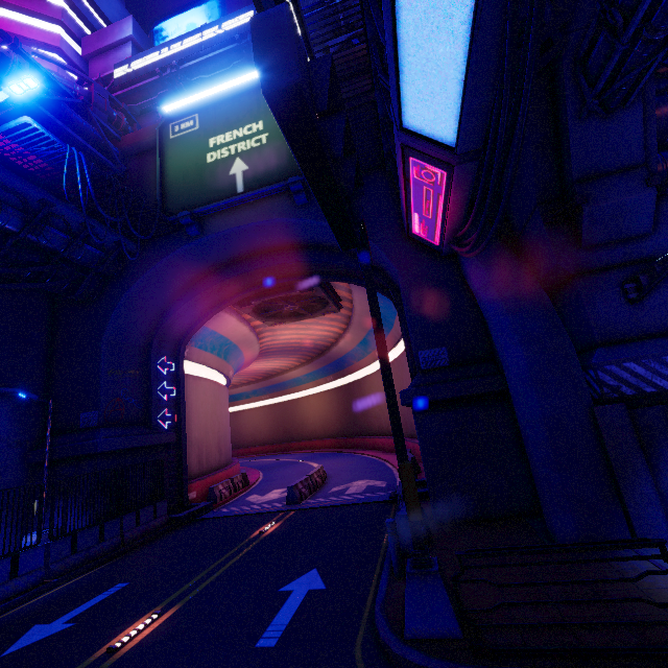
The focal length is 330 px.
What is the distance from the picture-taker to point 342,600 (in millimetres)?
6781

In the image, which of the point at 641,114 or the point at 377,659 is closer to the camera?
the point at 377,659

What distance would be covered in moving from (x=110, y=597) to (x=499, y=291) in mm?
13013

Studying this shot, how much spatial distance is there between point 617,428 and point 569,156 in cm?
671

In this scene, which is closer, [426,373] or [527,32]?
[527,32]

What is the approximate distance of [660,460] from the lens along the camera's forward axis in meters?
7.11

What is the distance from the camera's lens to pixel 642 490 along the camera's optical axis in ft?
22.8

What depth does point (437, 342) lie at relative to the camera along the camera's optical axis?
1135 centimetres

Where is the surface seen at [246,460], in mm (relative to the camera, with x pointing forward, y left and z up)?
(46406, 12109, -17620)

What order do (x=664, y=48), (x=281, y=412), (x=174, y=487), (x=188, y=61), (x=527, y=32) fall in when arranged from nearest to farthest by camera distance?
1. (x=527, y=32)
2. (x=664, y=48)
3. (x=174, y=487)
4. (x=188, y=61)
5. (x=281, y=412)

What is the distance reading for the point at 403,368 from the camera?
25328 millimetres

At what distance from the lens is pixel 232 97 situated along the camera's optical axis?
49.9 ft

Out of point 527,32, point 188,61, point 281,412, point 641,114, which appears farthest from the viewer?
point 281,412

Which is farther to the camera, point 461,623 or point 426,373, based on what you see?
point 426,373

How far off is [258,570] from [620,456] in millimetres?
9113

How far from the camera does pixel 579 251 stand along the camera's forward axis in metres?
8.81

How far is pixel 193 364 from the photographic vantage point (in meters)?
22.5

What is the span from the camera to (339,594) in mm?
7043

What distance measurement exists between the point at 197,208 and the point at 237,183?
199 cm

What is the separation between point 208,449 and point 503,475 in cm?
1856

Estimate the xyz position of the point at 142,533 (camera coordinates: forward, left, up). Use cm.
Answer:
(1344, 771, -804)

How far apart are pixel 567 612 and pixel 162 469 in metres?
15.6

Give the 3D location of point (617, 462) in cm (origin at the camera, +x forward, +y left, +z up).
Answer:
(715, -607, -276)
